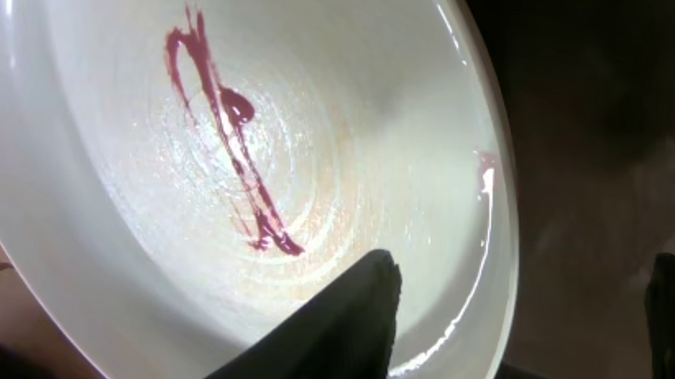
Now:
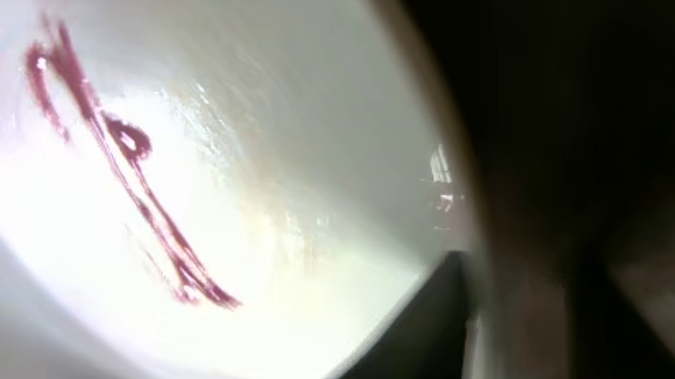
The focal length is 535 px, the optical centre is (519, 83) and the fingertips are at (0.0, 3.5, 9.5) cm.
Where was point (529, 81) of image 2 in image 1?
[574, 62]
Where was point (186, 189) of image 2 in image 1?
[277, 152]
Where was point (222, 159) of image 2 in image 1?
[309, 127]
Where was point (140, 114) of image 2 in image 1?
[251, 89]
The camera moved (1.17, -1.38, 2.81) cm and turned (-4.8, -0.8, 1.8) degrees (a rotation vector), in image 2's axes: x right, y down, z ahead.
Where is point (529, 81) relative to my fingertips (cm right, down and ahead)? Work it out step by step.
Same point in image 1: (574, 62)
Lens distortion: small
With the camera's turn undone = (574, 62) rotated by (4.8, 0.8, -1.8) degrees = (581, 15)
Shift in y = 15 − 81 = -66 px
Pixels from centre = 15 − 83 = -68 px
Depth = (focal length × move down − pixels from centre × move ahead) ÷ shift = (535 × (-1.38) − (-68) × 2.81) ÷ (-66) = (-738.3 − (-191.08)) ÷ (-66) = -547.22 ÷ (-66) = 8.3 cm
Right of the camera = (x − centre x) × depth ÷ focal length = (529 − 519) × 8.3 ÷ 535 = 0.2 cm
Down from the camera = (y − centre y) × depth ÷ focal length = (81 − 83) × 8.3 ÷ 535 = 0.0 cm
From the fingertips = (right, down, depth) − fingertips = (0.2, 0.0, 8.3) − (0.0, 3.5, 9.5) = (0.2, -3.5, -1.2) cm
Would the fingertips close on that exact spot? no
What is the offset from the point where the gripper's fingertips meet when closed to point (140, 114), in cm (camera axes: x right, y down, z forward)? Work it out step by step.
Same point in image 1: (251, 89)
Lens distortion: small
With the camera's turn undone = (251, 89) rotated by (4.8, 0.8, -1.8) degrees = (259, 53)
Shift in x = 259 − 140 = 119 px
Pixels from centre = 259 − 519 = -260 px
Depth = (focal length × move right − pixels from centre × move ahead) ÷ shift = (535 × 1.17 − (-260) × 2.81) ÷ 119 = (625.95 − (-730.6)) ÷ 119 = 1356.55 ÷ 119 = 11.4 cm
Right of the camera = (x − centre x) × depth ÷ focal length = (140 − 519) × 11.4 ÷ 535 = -8.1 cm
Down from the camera = (y − centre y) × depth ÷ focal length = (114 − 83) × 11.4 ÷ 535 = 0.7 cm
From the fingertips = (right, down, depth) − fingertips = (-8.1, 0.7, 11.4) − (0.0, 3.5, 9.5) = (-8.1, -2.8, 1.9) cm
Would the fingertips close on that exact spot? no
